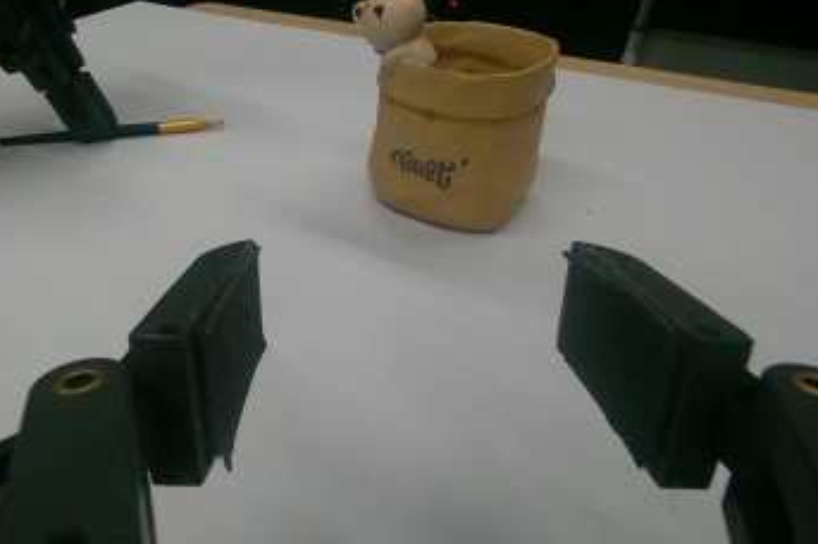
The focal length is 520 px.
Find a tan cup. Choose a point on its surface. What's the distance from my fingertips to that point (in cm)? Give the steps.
Where the fingertips would meet: pixel (407, 287), depth ≈ 11.2 cm
Tan cup: pixel (454, 163), depth ≈ 22.5 cm
Forward = object depth - fingertip depth = 22.5 - 11.2 = 11.3 cm
Right of the fingertips ≈ 2.9 cm
Down from the fingertips ≈ -4.7 cm
Total distance = sqrt(forward^2 + right^2 + down^2) = sqrt(11.3^2 + 2.9^2 + (-4.7)^2) = 12.6 cm
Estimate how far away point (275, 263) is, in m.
0.239
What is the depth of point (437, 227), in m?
0.255
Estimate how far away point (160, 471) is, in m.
0.073
